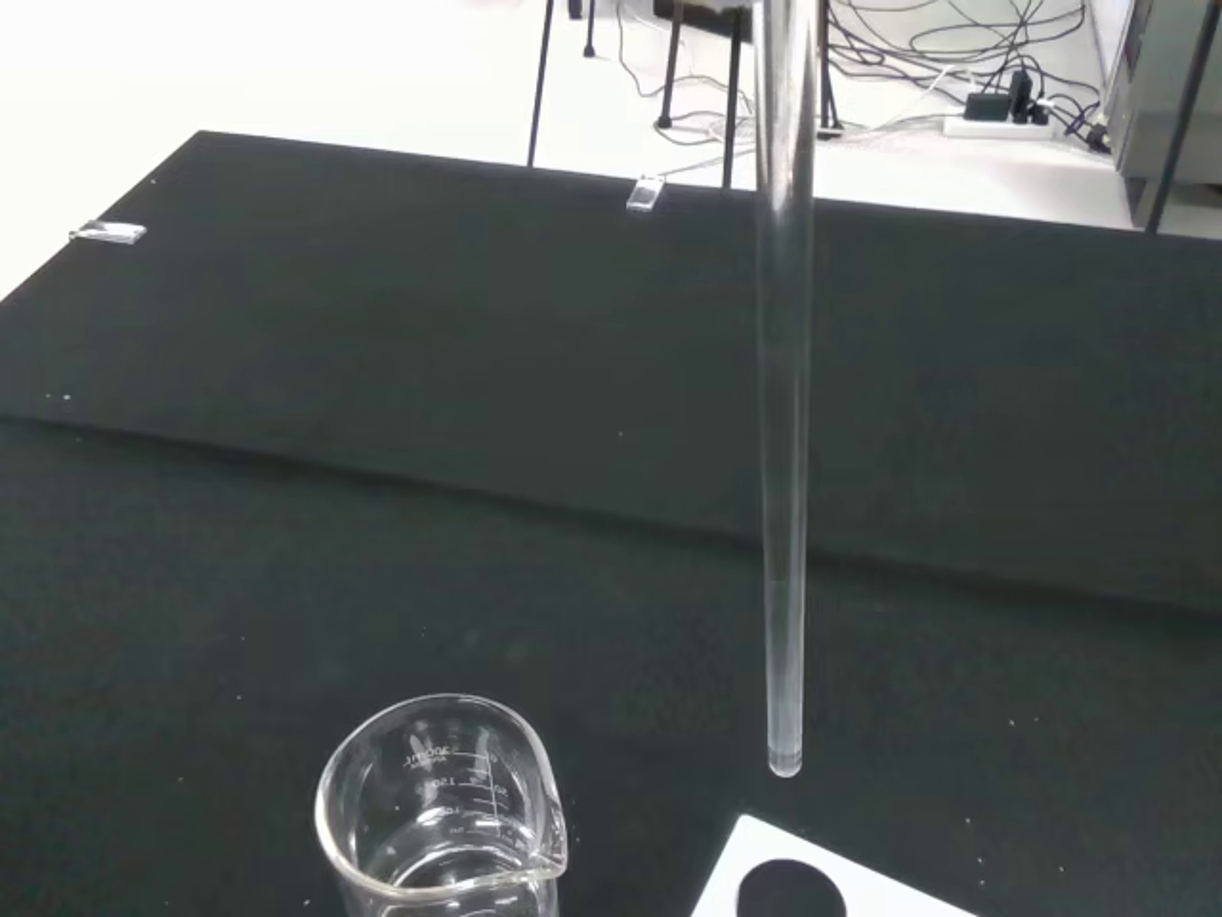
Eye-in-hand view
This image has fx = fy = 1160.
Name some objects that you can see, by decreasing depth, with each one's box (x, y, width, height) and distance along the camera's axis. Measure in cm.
black power adapter: [1008, 69, 25, 55]; 257.6 cm
black power adapter: [964, 92, 46, 30]; 257.6 cm
white power strip: [943, 117, 111, 24]; 254.3 cm
black cable: [1050, 109, 61, 46]; 247.9 cm
clear glass beaker: [315, 695, 252, 222]; 38.9 cm

